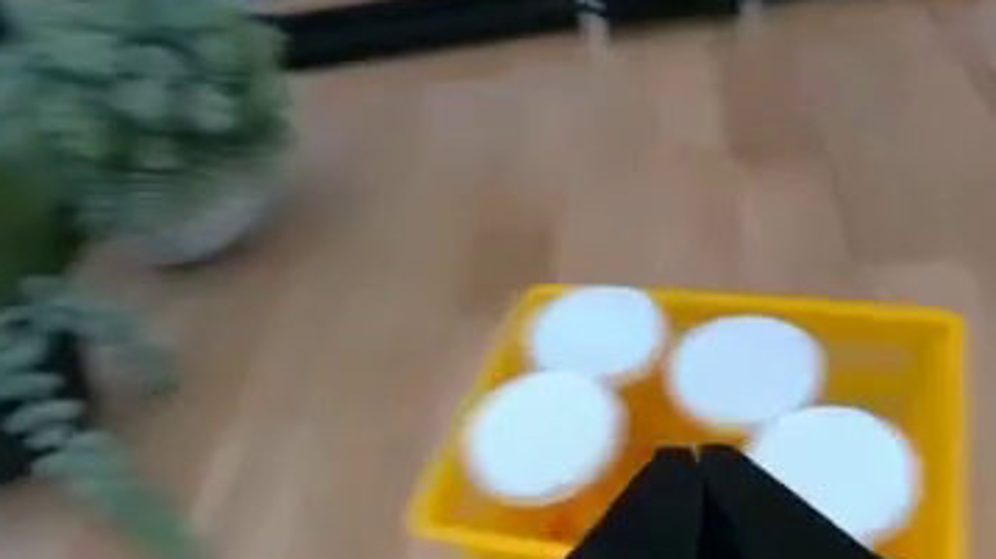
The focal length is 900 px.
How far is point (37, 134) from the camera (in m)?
0.385
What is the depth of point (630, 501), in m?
0.087
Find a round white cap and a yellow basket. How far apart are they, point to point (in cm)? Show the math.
Round white cap: at (747, 362), depth: about 27.2 cm
Yellow basket: at (894, 346), depth: about 29.8 cm
Gap across the image: about 5.3 cm
Depth gap = 29.8 - 27.2 = 2.6 cm
Distance = sqrt(gap across the image^2 + depth gap^2) = sqrt(5.3^2 + 2.6^2) = 5.9 cm
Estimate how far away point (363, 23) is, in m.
0.673
